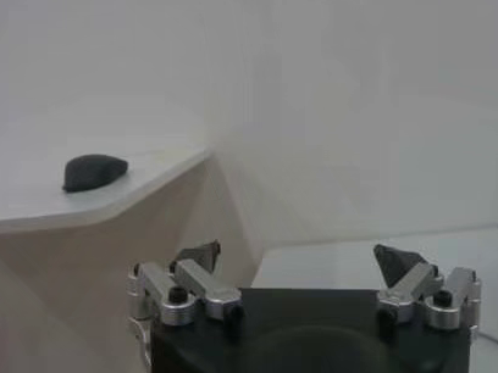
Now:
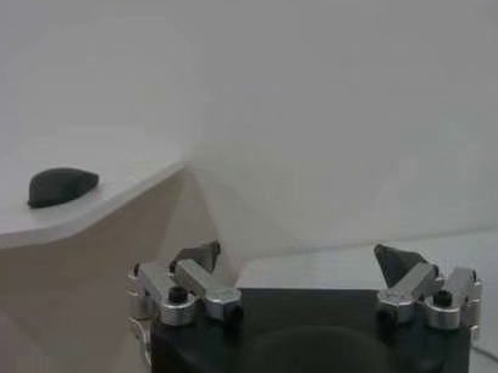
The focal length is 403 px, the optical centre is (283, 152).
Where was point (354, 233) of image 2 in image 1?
[373, 225]
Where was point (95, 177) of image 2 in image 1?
[125, 164]
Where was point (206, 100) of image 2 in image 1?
[231, 91]
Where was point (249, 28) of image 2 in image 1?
[275, 21]
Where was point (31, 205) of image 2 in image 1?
[65, 189]
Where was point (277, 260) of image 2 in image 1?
[297, 249]
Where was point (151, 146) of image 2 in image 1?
[177, 135]
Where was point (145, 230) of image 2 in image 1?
[169, 217]
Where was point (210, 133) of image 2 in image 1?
[234, 123]
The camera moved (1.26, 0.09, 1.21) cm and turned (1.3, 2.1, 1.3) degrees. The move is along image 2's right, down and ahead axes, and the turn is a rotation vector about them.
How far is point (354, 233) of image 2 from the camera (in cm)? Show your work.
In image 1: (373, 225)
Lens distortion: small
With the camera's turn undone = (373, 225) rotated by (-1.3, -2.1, -1.3) degrees = (360, 232)
Parallax in x = 360 - 354 = 6 px, too small to triangulate
Depth: about 71.4 cm
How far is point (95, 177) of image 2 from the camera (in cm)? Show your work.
In image 1: (125, 164)
Lens distortion: small
With the camera's turn undone = (125, 164) rotated by (-1.3, -2.1, -1.3) degrees = (108, 177)
Parallax in x = 108 - 95 = 13 px
Pixels from centre = 108 - 283 = -175 px
Depth = (focal length * move right - pixels from centre * move ahead) / parallax = (403 * 1.26 - (-175) * 1.21) / 13 = (507.78 - (-211.75)) / 13 = 719.53 / 13 = 55.3 cm
